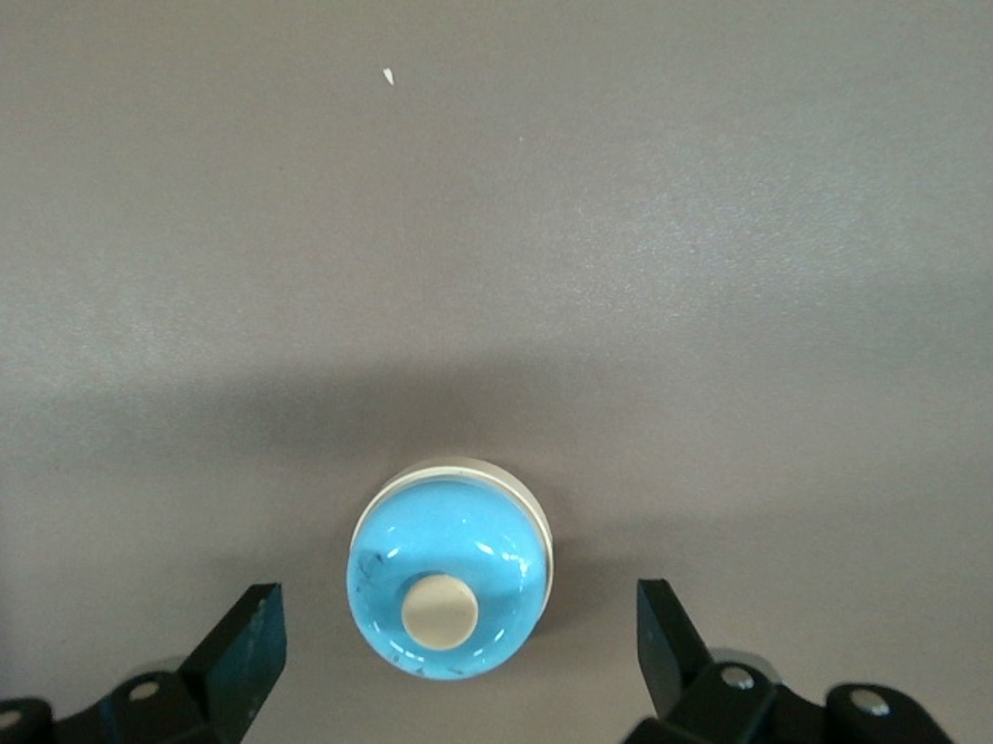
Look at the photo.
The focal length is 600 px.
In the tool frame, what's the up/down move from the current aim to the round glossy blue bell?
up 0.9 cm

